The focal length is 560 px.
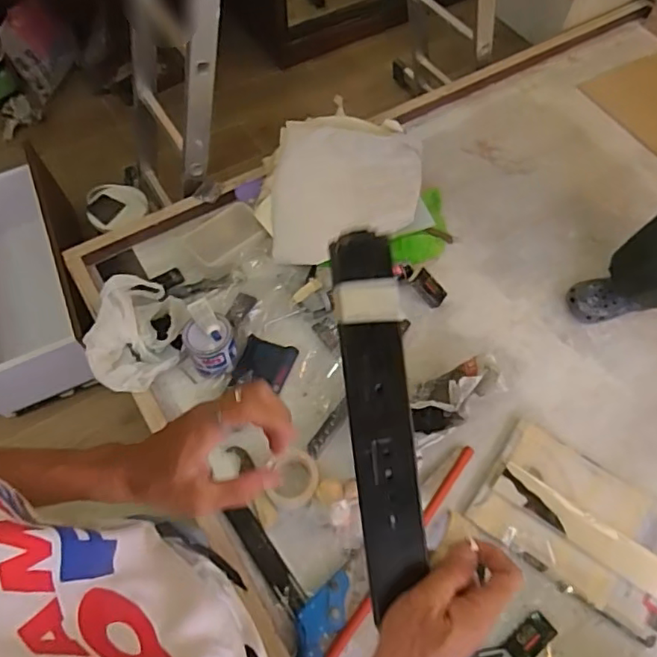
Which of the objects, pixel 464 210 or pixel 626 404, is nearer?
pixel 626 404

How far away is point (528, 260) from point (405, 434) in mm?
1120

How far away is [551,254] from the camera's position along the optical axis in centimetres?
142.2

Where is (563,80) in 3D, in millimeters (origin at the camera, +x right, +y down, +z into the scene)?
(738, -781, 1774)

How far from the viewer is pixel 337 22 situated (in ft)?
7.572

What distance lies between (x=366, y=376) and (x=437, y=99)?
1480 millimetres

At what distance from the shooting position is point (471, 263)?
1.387 m

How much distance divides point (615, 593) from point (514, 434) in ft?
1.042

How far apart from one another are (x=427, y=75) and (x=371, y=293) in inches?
76.21

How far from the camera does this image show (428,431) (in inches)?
44.74

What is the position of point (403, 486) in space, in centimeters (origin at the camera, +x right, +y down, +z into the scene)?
(5.6, 11.8, 42.1)

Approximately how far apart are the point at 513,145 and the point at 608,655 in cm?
126.7

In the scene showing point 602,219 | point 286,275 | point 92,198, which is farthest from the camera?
point 92,198

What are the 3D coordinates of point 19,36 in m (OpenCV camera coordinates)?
(-1.109, -1.045, 2.022)

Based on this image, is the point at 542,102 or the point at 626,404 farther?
the point at 542,102

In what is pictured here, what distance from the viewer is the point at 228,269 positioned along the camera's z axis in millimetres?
1333

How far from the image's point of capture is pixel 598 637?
985 mm

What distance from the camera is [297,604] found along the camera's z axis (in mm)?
983

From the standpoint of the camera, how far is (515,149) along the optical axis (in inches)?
63.68

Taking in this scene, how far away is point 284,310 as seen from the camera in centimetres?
128.4

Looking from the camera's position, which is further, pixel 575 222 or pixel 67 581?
pixel 575 222

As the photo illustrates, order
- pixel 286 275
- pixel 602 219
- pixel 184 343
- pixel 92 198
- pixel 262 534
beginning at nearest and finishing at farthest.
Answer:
pixel 262 534 → pixel 184 343 → pixel 286 275 → pixel 602 219 → pixel 92 198

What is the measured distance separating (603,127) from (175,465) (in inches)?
67.87
